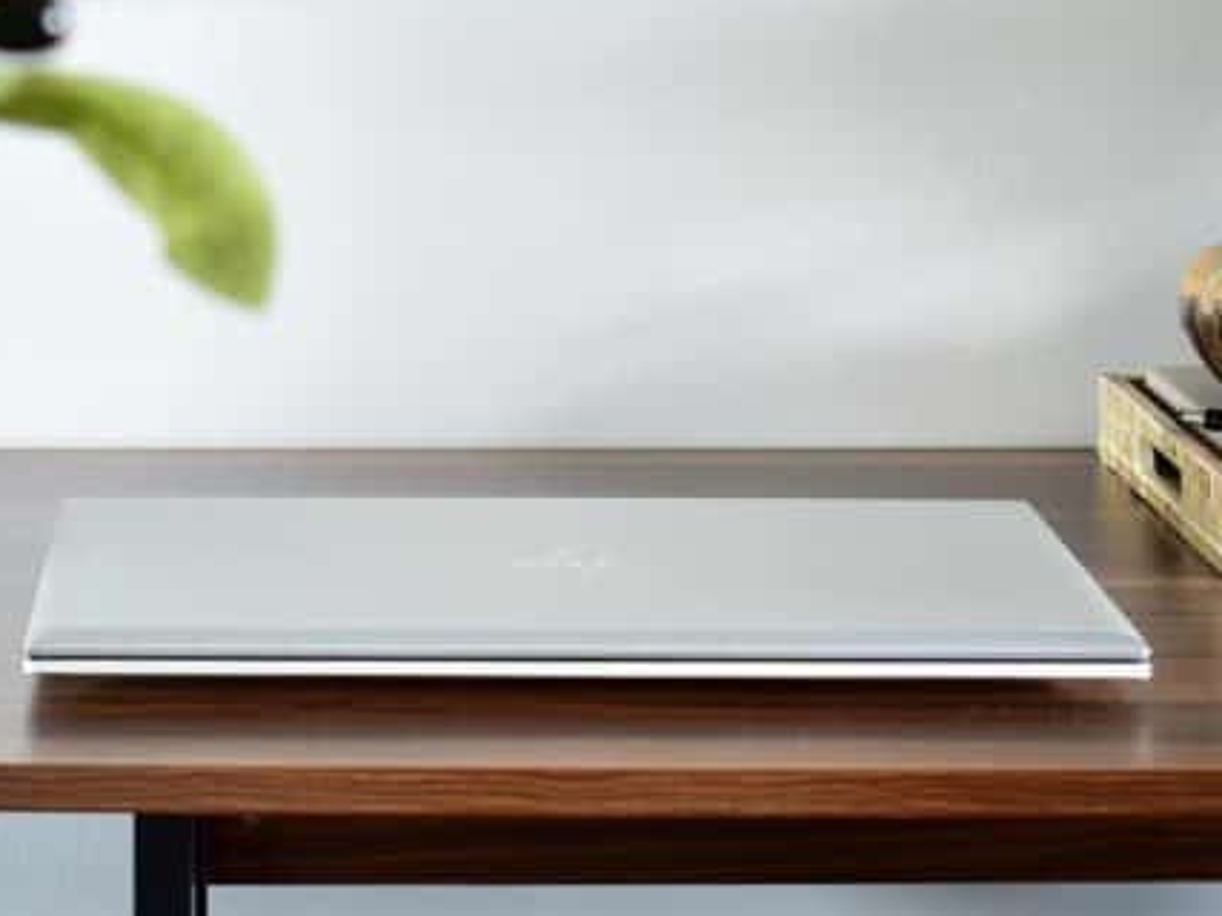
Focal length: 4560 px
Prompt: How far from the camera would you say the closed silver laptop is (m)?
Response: Maybe 1.48 m.

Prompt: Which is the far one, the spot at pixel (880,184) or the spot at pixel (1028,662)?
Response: The spot at pixel (880,184), by depth.

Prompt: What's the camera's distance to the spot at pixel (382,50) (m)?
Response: 1.81 m or so.

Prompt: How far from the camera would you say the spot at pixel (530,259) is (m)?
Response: The depth is 1.81 m.

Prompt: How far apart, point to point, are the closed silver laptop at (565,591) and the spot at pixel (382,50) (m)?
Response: Straight line: 0.37 m.

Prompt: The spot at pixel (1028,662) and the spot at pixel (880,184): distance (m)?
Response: Best guess: 0.42 m.

